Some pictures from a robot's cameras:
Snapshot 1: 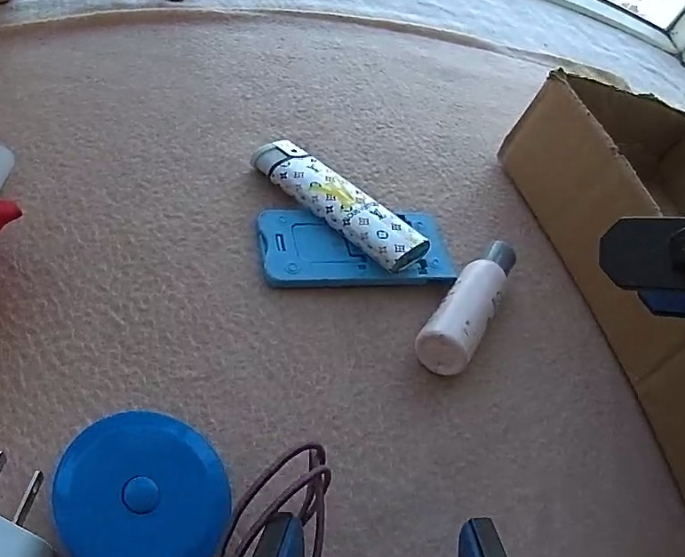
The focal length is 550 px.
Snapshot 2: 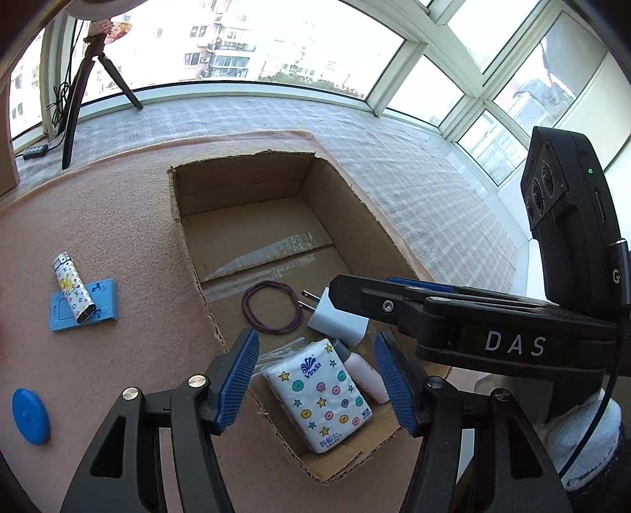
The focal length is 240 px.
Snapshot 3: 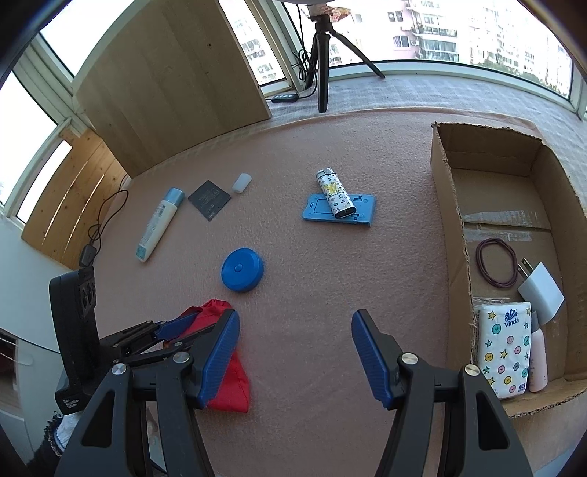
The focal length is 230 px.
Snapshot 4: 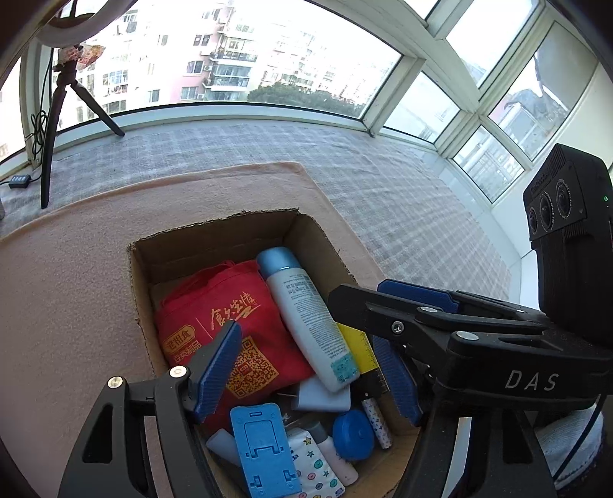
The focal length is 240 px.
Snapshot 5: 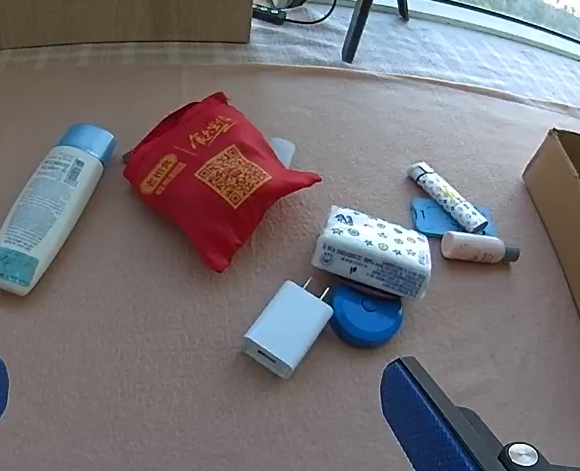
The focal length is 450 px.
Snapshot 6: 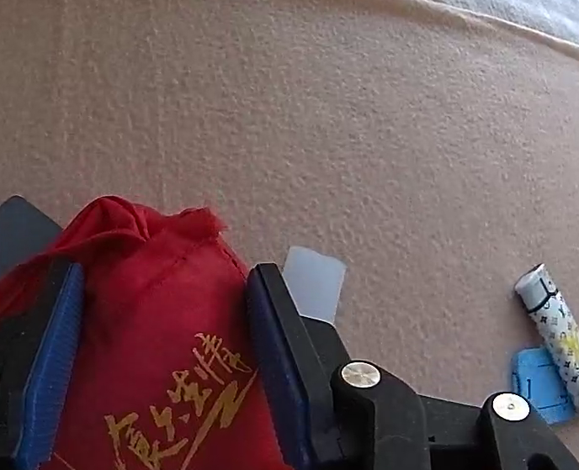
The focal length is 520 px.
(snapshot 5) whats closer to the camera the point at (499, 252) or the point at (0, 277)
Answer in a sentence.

The point at (0, 277) is nearer.

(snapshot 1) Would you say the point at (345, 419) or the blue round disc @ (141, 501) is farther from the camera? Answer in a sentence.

The point at (345, 419) is deeper.

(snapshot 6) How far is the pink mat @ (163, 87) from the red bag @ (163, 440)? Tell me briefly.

About 0.121 m, straight-line.

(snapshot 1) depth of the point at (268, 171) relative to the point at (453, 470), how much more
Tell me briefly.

Roughly 0.050 m farther from the camera.

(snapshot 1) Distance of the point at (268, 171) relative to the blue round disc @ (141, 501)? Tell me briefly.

About 0.142 m.

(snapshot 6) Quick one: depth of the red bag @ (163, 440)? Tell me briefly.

Somewhere near 0.100 m.

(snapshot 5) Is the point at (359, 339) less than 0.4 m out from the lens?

Yes.

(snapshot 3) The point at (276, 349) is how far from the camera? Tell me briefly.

Maybe 0.202 m.

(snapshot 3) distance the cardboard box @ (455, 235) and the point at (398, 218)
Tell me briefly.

roughly 0.077 m

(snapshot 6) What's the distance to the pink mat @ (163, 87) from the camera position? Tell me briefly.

0.172 m from the camera.

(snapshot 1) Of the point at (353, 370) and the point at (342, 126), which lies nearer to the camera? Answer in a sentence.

That would be the point at (353, 370).

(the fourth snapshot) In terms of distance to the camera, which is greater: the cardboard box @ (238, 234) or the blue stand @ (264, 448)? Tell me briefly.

The cardboard box, I'd say.

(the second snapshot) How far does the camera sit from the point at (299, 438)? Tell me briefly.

Looks like 0.155 m.

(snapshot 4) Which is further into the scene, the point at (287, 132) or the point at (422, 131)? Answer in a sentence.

It's the point at (422, 131).

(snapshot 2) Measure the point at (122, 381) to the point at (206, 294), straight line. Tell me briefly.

About 0.106 m, straight-line.

